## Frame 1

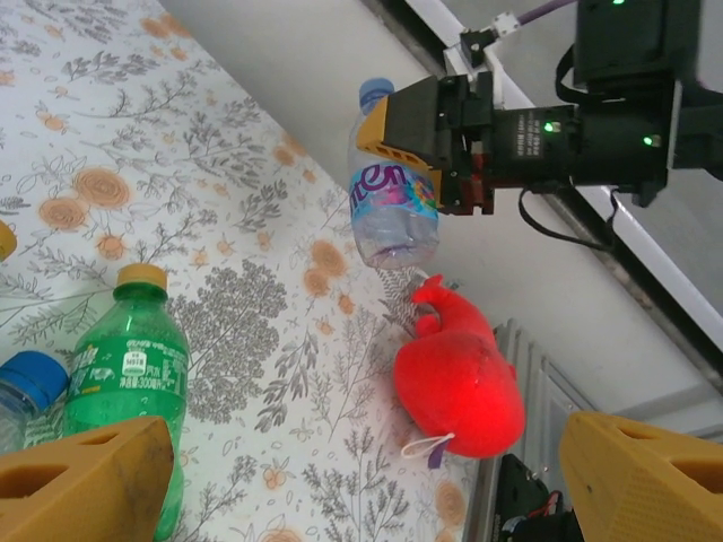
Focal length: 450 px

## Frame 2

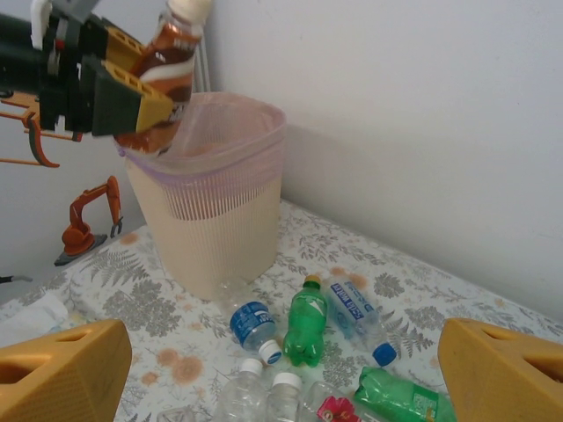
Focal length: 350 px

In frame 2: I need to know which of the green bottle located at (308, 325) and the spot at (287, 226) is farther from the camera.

the spot at (287, 226)

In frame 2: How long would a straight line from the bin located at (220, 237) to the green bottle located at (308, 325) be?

19.2cm

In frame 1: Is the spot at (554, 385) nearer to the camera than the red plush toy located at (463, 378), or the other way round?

the red plush toy located at (463, 378)

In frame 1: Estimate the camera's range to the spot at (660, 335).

65.7cm

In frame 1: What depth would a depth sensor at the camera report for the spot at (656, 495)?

6.5cm

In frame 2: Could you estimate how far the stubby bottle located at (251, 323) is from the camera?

52.4cm

